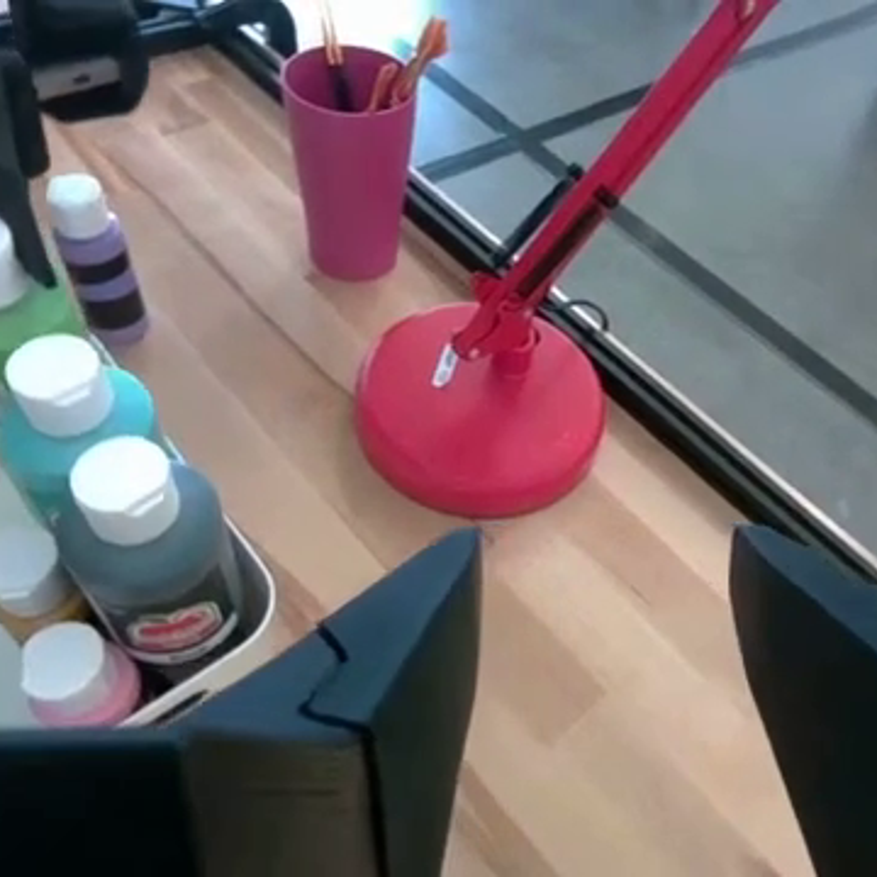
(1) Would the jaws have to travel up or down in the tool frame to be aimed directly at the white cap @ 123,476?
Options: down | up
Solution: down
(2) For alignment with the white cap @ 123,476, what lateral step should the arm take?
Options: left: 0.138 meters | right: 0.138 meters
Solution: left: 0.138 meters
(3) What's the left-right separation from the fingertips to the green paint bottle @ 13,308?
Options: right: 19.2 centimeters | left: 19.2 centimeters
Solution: left: 19.2 centimeters
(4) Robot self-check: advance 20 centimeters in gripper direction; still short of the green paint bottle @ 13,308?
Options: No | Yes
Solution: No
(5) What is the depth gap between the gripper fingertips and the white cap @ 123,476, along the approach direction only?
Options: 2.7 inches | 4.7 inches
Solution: 4.7 inches
